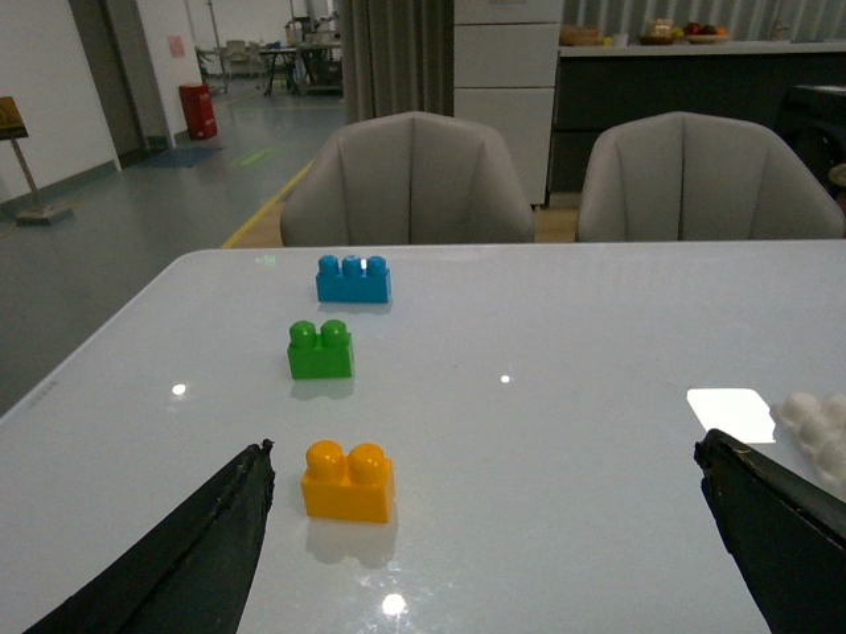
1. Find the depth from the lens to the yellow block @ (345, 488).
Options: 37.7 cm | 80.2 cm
37.7 cm
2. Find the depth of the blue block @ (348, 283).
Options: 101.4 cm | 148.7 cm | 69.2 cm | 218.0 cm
69.2 cm
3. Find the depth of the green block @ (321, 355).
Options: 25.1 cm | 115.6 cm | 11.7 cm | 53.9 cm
53.9 cm
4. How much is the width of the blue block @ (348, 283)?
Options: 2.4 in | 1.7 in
2.4 in
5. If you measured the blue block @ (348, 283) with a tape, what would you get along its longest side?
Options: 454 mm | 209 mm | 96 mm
96 mm
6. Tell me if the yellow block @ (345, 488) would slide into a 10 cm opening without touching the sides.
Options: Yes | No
Yes
